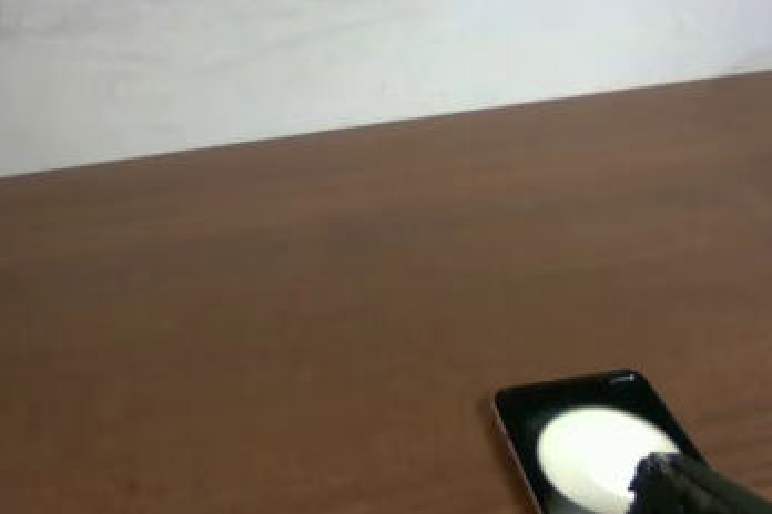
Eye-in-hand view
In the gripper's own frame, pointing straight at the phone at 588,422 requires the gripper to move down.
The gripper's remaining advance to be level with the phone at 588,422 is 168 mm.
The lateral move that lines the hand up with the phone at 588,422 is 118 mm right.
